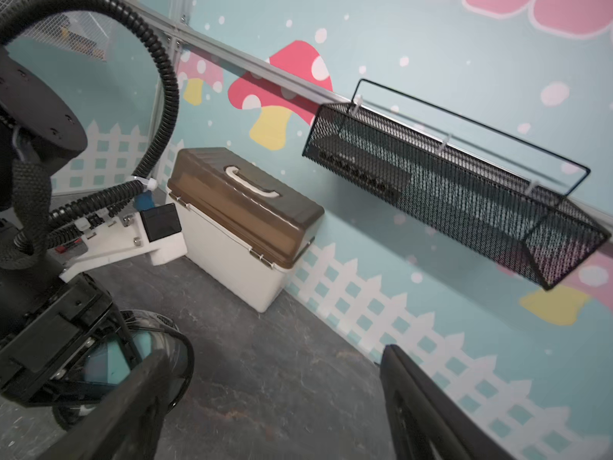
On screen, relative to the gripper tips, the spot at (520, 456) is lower.
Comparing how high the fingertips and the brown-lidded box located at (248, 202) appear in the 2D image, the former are lower.
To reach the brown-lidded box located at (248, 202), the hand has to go left.
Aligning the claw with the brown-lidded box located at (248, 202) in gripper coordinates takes 0.049 metres to the left and 0.101 metres down.
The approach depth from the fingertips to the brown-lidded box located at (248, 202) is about 0.401 metres.
